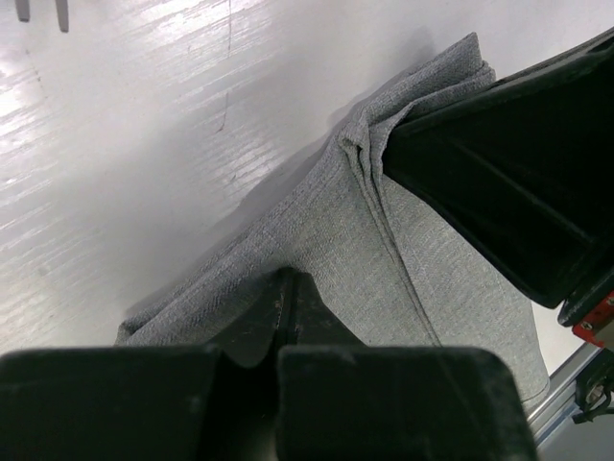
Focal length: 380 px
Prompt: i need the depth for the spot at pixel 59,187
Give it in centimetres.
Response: 10.4 cm

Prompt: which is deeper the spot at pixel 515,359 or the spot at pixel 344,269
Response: the spot at pixel 515,359

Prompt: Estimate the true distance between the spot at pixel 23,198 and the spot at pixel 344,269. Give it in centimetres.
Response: 11.4 cm

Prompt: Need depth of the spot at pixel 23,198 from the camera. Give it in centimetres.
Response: 10.1 cm

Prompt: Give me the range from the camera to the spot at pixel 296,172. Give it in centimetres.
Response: 13.8 cm

